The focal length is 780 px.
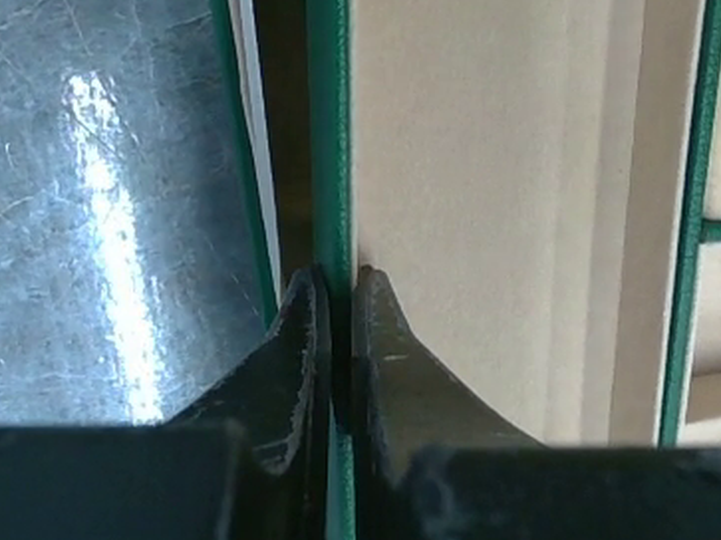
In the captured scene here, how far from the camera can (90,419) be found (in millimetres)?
234

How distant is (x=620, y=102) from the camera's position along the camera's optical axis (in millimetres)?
147

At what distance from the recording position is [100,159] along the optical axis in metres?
0.210

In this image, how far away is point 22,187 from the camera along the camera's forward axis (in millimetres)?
208

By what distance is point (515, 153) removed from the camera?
0.482 feet

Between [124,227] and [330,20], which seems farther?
[124,227]

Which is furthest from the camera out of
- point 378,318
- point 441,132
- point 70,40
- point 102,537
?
point 70,40

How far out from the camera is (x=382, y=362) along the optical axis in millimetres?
99

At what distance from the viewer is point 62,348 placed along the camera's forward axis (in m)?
0.225

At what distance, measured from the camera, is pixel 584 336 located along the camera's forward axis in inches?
6.46

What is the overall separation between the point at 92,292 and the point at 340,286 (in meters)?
0.114

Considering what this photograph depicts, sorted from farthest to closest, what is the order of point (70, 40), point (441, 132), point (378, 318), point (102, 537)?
point (70, 40), point (441, 132), point (378, 318), point (102, 537)

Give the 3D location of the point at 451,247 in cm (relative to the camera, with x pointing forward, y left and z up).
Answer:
(15.1, -1.8, 0.5)

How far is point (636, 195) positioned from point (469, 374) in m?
0.049

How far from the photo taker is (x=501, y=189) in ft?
0.489

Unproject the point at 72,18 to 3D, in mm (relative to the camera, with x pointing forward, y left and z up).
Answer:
(196, 75, 65)

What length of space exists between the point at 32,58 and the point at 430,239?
120 millimetres

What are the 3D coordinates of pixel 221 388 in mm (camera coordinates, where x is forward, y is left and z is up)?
(92, 16, -13)

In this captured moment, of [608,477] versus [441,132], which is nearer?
[608,477]

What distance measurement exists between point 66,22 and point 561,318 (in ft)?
0.470

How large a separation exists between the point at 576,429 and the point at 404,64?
0.288 ft

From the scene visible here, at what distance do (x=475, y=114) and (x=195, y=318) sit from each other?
12.0 centimetres

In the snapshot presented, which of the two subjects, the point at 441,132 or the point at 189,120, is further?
the point at 189,120
